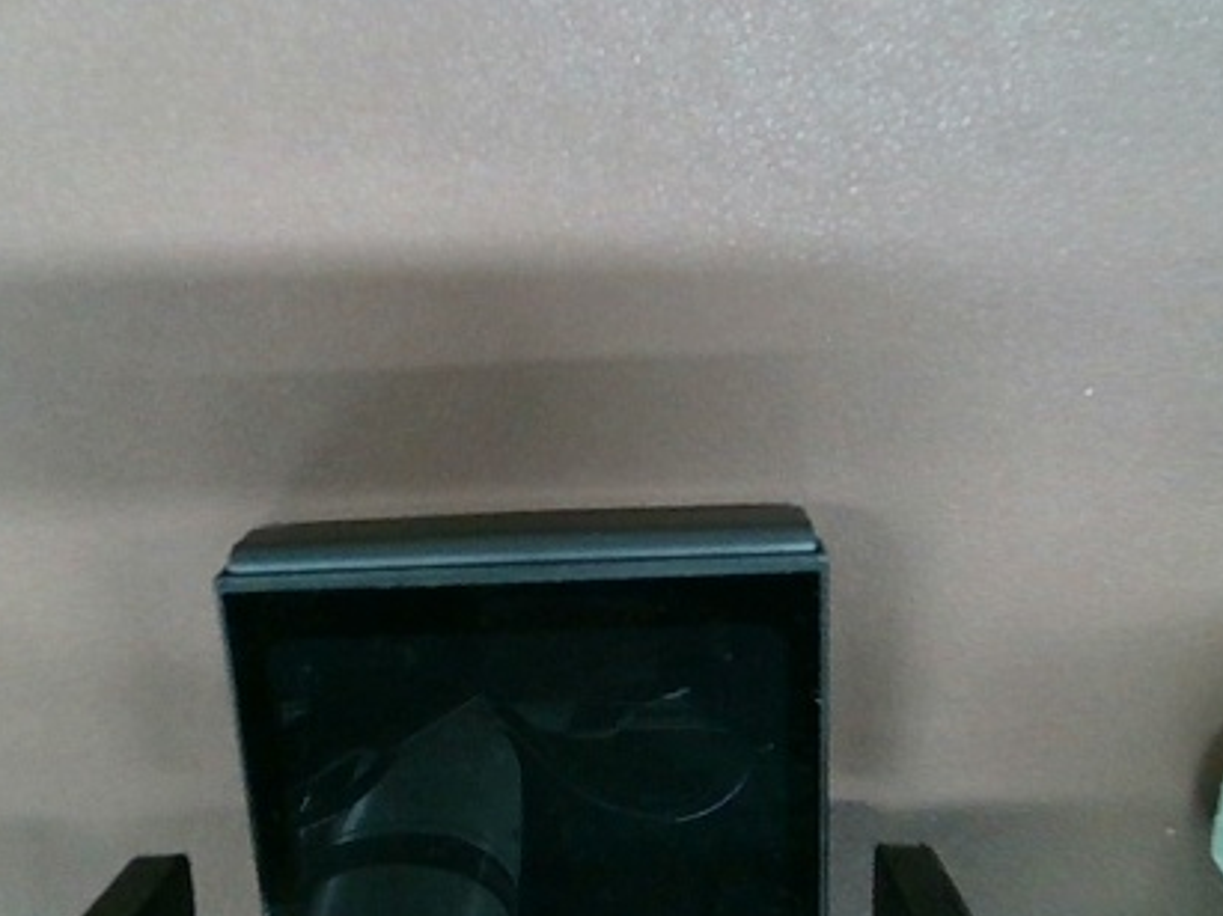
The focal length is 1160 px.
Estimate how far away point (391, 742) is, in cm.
13.2
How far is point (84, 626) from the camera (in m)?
0.147
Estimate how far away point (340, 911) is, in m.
0.136
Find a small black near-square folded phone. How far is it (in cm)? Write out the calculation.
Position in the image: (531, 822)
Edges: (254, 831), (825, 817)
Size in the image = √((825 - 254)² + (831 - 817)²) = 571 px
Physical size ≈ 6.7 cm
Depth = focal length · physical size / size in the image = 1160 · 6.7 / 571 = 13.6 cm
